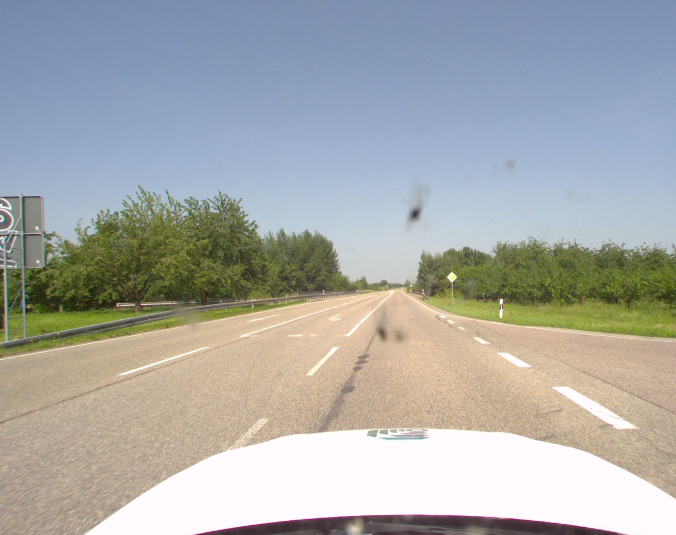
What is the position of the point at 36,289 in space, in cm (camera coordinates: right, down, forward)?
(-2077, 161, 2975)

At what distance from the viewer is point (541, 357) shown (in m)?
7.44

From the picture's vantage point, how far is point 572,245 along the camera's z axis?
61455 millimetres

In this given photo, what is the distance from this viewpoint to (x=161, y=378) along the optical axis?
688 centimetres

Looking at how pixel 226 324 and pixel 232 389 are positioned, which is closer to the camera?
pixel 232 389

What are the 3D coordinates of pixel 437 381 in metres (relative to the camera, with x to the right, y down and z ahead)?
(1.63, 1.81, 5.80)

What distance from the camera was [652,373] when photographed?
18.6ft

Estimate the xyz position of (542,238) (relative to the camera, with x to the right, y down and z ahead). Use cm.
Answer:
(3311, -474, 5669)

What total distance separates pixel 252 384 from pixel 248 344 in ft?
14.6

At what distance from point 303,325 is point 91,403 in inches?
410

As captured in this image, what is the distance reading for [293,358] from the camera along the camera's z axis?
8282 millimetres

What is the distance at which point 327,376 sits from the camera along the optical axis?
6483 millimetres

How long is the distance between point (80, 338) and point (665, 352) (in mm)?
15827

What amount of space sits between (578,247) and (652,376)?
6544 cm

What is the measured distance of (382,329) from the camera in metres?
13.3

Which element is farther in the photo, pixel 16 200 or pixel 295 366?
pixel 16 200

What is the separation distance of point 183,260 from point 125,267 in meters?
6.13

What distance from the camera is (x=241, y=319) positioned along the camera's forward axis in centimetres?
1986

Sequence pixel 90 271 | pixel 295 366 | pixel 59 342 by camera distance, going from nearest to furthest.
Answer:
1. pixel 295 366
2. pixel 59 342
3. pixel 90 271

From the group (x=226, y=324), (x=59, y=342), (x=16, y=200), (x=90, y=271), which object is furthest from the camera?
(x=90, y=271)

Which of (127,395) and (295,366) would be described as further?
(295,366)

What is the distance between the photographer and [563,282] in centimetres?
2876

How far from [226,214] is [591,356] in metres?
32.4
